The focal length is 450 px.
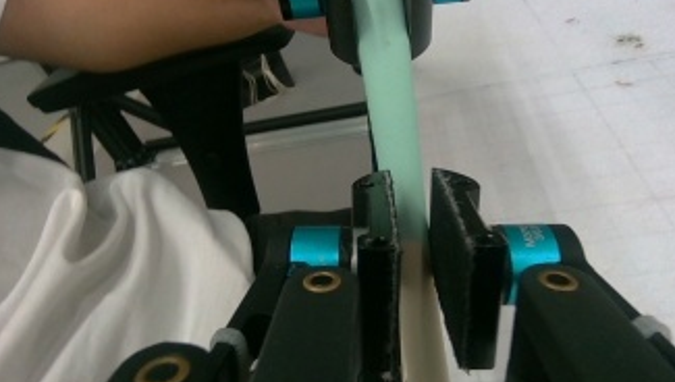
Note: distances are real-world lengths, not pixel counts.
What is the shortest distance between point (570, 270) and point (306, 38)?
2066 mm

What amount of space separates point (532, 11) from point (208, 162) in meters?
0.344

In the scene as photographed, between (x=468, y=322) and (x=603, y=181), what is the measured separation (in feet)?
0.595

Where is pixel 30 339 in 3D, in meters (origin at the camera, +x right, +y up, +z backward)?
(-0.152, -0.074, -0.232)

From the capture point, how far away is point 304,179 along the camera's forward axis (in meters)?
1.287

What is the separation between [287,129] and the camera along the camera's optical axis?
1469mm

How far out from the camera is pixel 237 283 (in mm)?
285

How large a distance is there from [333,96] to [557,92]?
132.8 centimetres

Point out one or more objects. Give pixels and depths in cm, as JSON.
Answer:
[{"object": "strip", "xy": [393, 121], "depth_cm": 10.6}, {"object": "white garment", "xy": [82, 287], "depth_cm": 26.4}]

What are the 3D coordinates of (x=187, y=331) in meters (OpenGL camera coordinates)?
(-0.085, -0.080, -0.263)

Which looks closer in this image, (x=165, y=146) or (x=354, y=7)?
(x=354, y=7)

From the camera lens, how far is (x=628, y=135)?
0.235 metres

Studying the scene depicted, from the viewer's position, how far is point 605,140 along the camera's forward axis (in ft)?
0.782

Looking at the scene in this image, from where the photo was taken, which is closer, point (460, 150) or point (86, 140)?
point (460, 150)

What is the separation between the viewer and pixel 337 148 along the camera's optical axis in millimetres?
1350

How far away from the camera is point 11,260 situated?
257 millimetres

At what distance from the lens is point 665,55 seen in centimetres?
27.9

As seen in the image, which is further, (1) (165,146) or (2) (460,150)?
(1) (165,146)
